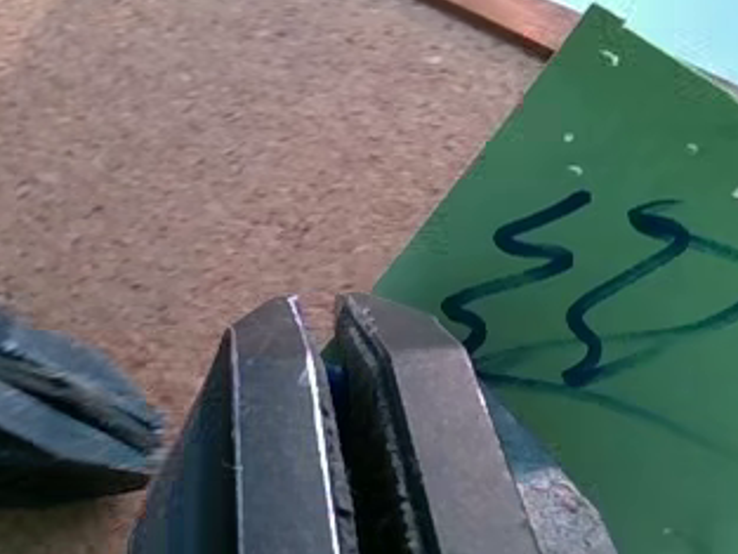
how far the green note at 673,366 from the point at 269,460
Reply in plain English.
I get 2.2 inches.
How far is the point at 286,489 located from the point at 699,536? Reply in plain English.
Looks like 2.3 inches.
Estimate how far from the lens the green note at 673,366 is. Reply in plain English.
4.2 inches.
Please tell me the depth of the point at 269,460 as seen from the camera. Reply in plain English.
The camera is 2.7 inches from the point at 269,460.
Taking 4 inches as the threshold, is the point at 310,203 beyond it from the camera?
Yes
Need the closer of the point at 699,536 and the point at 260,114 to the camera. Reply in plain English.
The point at 699,536 is closer.
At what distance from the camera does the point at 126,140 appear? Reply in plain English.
Looks like 8.2 inches.
